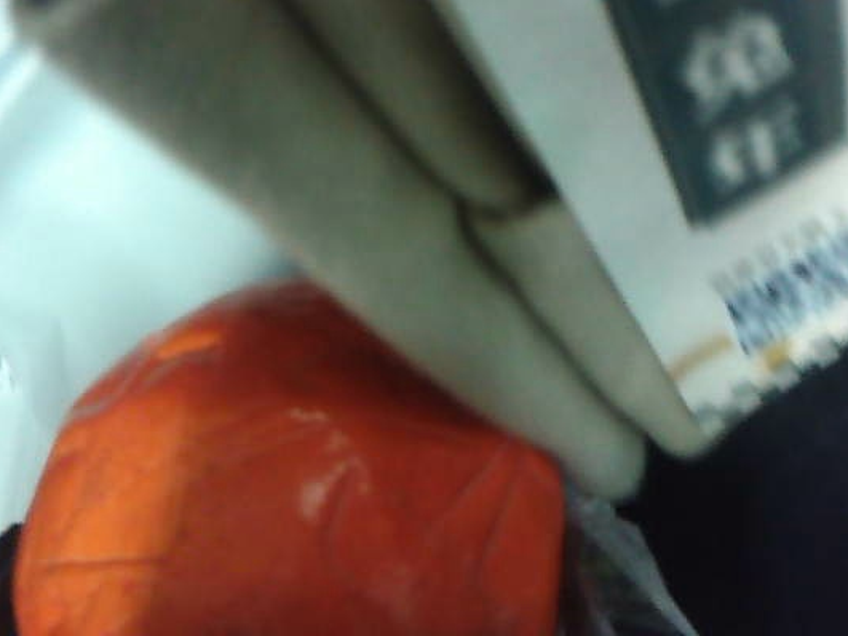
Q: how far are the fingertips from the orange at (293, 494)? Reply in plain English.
The distance separating the orange at (293, 494) from the fingertips is 2.5 centimetres.
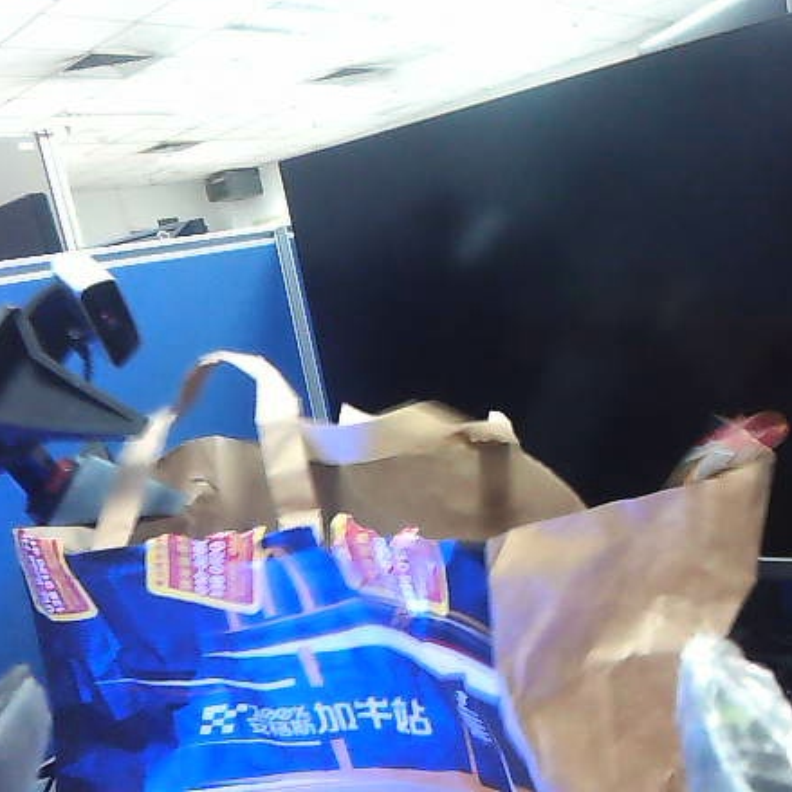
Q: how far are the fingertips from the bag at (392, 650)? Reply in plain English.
The distance separating the bag at (392, 650) from the fingertips is 28.5 centimetres.
